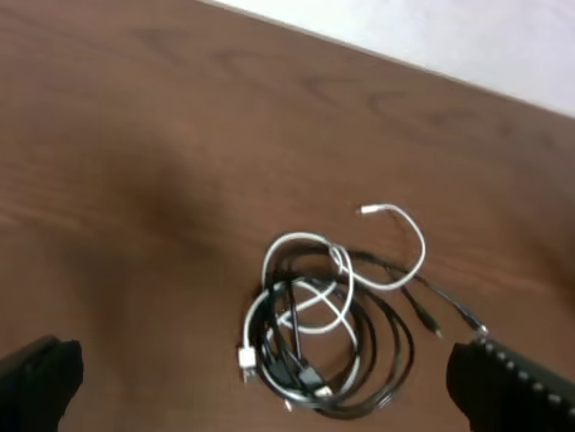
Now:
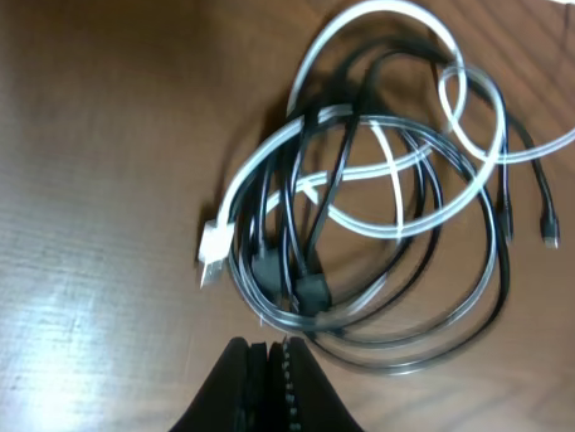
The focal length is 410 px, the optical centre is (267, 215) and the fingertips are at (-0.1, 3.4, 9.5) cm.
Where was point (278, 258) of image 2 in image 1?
[284, 365]
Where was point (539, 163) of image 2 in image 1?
[426, 283]
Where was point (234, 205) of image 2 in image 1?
[249, 334]
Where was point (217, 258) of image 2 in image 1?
[250, 365]
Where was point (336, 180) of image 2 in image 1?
[294, 312]
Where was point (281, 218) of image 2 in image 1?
[277, 341]
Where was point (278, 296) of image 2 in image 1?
[291, 388]
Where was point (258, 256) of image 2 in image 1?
[272, 364]
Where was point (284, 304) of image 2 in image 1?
[298, 392]
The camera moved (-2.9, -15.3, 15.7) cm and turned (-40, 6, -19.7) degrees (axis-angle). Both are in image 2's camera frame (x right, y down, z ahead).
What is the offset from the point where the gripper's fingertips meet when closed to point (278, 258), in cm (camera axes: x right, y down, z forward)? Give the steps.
In image 1: (284, 365)
Lens distortion: small
Corrected for the turn = (284, 365) rotated by (40, -6, 19.7) degrees = (239, 61)
Parallax in y = 61 - 258 = -197 px
Pixels from centre = 61 - 215 = -154 px
Depth = (focal length * move down - pixels from centre * move ahead) / parallax = (410 * (-15.3) - (-154) * 15.7) / (-197) = (-6273 - (-2417.8)) / (-197) = -3855.2 / (-197) = 19.6 cm
Right of the camera = (x - centre x) * depth / focal length = (278 - 267) * 19.6 / 410 = 0.5 cm
Down from the camera = (y - centre y) * depth / focal length = (258 - 215) * 19.6 / 410 = 2.1 cm
Offset = (right, down, depth) - fingertips = (0.5, 2.1, 19.6) - (-0.1, 3.4, 9.5) = (0.6, -1.3, 10.1) cm
Between the fingers? no
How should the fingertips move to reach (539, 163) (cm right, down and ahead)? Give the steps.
In image 1: (426, 283)
Lens distortion: small
Corrected for the turn = (426, 283) rotated by (40, -6, 19.7) degrees = (409, 32)
Parallax in y = 32 - 163 = -131 px
Pixels from centre = 32 - 215 = -183 px
Depth = (focal length * move down - pixels from centre * move ahead) / parallax = (410 * (-15.3) - (-183) * 15.7) / (-131) = (-6273 - (-2873.1)) / (-131) = -3399.9 / (-131) = 26.0 cm
Right of the camera ~ 17.4 cm
Down from the camera ~ -3.4 cm
Offset = (right, down, depth) - fingertips = (17.4, -3.4, 26.0) - (-0.1, 3.4, 9.5) = (17.5, -6.8, 16.5) cm
Between the fingers? no
